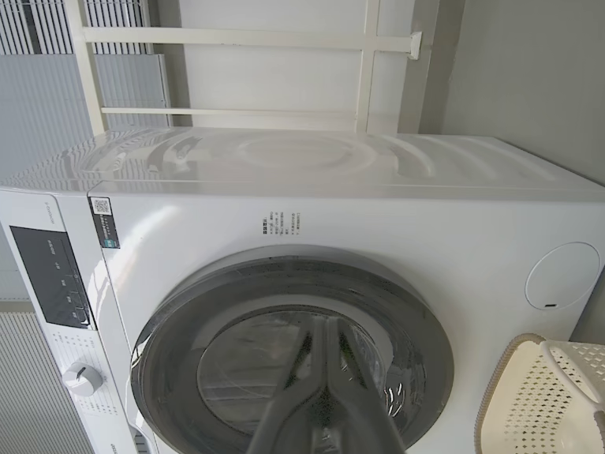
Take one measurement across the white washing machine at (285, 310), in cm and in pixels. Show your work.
Actual size ~ 73.4 cm
Opposite edges: (35, 303), (577, 319)
Size in pixels = sqrt((577 - 35)**2 + (319 - 303)**2) = 542 px
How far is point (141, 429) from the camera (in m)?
0.596
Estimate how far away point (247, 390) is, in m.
0.595
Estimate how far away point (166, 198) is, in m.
0.422
